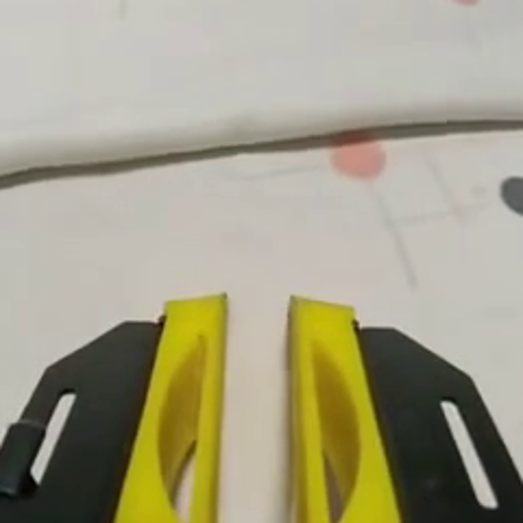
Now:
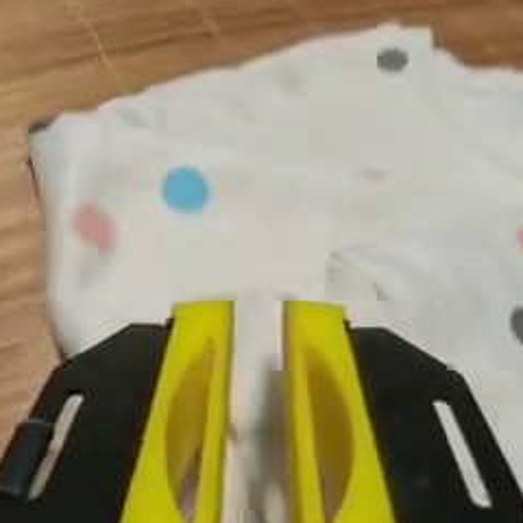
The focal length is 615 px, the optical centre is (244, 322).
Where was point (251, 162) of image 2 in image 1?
out of view
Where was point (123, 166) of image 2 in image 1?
out of view
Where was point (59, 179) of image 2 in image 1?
out of view
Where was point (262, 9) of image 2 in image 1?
out of view
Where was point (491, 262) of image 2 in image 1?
out of view
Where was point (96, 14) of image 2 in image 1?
out of view
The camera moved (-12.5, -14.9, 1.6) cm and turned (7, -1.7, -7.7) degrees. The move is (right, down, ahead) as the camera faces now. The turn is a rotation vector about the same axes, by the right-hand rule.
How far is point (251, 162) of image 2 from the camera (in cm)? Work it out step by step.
Match in image 1: out of view, so can't triangulate
Depth ≈ 32.2 cm
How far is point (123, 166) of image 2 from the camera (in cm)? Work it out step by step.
Match in image 1: out of view, so can't triangulate
Depth ≈ 29.9 cm
